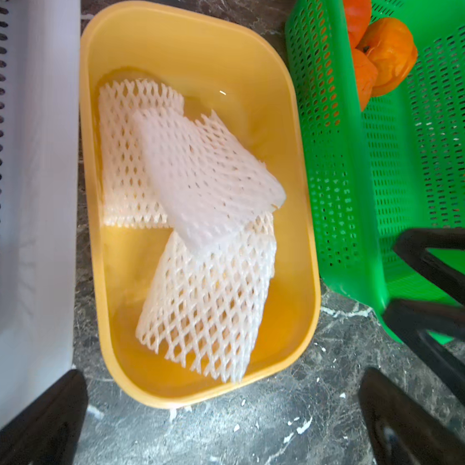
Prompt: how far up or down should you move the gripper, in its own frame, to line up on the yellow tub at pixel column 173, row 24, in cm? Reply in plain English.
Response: To line the gripper up with the yellow tub at pixel column 173, row 24 in its own frame, it must move 11.7 centimeters up.

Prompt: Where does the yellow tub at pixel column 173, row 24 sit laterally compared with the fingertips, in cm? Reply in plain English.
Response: Laterally, the yellow tub at pixel column 173, row 24 lies away from the gripper tips by 3.3 centimeters left.

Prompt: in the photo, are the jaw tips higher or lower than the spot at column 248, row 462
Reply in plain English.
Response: In the photo, the jaw tips appear higher than the spot at column 248, row 462.

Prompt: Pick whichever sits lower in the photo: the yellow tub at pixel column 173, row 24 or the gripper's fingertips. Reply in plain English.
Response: In the photo, the gripper's fingertips appear lower than the yellow tub at pixel column 173, row 24.

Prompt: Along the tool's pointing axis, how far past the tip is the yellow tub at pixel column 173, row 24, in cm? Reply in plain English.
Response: The yellow tub at pixel column 173, row 24 lies ahead of the gripper tips, along the gripper axis, by 17.8 centimeters.

